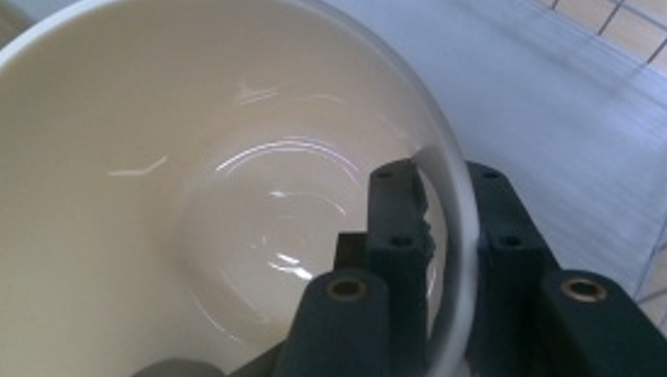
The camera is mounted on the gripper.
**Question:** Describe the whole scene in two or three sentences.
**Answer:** A dark gripper has its two fingers on either side of the rim of a round, glossy, cream-colored container. The container looks empty, with light reflecting off its inside. Behind it are a smooth grayish surface and some thin grid lines.

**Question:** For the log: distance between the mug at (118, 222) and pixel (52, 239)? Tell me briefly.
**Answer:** The direct distance between the mug at (118, 222) and pixel (52, 239) works out to 2.5 centimetres.

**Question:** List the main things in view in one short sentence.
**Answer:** A cream-colored round container, dark gripper fingers, a grayish flat surface and a thin dark grid are in view.

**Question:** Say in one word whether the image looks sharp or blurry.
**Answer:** Blurry

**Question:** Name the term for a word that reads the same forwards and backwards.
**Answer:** A palindrome

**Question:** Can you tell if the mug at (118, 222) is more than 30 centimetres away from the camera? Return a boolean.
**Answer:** false

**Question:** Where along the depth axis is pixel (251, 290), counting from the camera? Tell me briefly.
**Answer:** From the viewpoint of this photo, pixel (251, 290) is 17.3 centimetres away.

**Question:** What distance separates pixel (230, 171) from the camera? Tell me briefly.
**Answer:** Seen from the camera, pixel (230, 171) lies at a depth of 17.9 centimetres.

